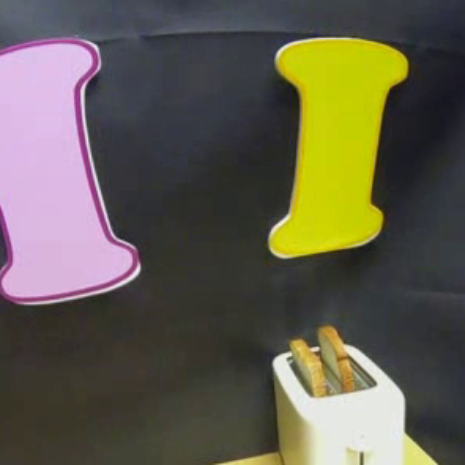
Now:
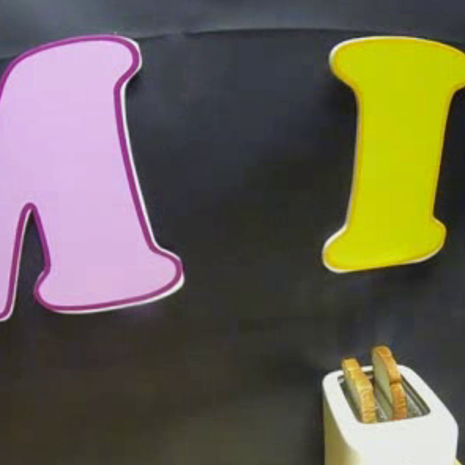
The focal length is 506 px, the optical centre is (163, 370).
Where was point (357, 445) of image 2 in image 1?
[310, 418]
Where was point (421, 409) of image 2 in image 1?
[368, 382]
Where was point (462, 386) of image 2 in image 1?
[406, 362]
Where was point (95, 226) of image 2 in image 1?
[55, 220]
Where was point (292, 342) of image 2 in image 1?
[242, 326]
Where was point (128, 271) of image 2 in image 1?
[87, 262]
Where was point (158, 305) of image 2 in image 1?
[116, 293]
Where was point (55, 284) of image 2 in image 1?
[17, 277]
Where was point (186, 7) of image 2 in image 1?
[143, 10]
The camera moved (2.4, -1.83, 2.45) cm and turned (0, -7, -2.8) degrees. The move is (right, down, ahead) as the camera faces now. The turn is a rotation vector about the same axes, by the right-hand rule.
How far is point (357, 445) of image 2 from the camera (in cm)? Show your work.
Match in image 1: (310, 418)
Lens distortion: too large to triangulate
Depth ≈ 47.1 cm
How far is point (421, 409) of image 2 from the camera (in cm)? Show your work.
Match in image 1: (368, 382)
Lens distortion: too large to triangulate
Depth ≈ 50.8 cm
